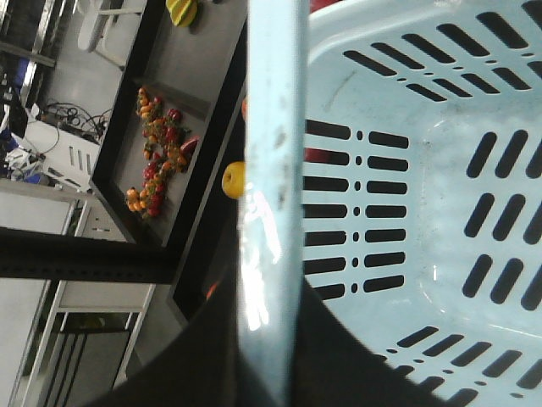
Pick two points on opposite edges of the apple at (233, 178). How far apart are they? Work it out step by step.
Actual size ≈ 7.8 cm
Edges: (233, 162), (233, 198)
Size in the image = 198 − 162 = 36 px
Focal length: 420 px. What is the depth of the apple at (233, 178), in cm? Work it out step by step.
Distance from the camera = focal length × actual size / size in the image = 420 × 7.8 / 36 = 91.0 cm
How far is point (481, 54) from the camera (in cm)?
21.6
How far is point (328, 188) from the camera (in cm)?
27.6
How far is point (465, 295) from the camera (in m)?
0.285
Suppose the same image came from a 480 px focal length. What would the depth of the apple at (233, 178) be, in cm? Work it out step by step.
Distance from the camera = focal length × actual size / size in the image = 480 × 7.8 / 36 = 104.0 cm
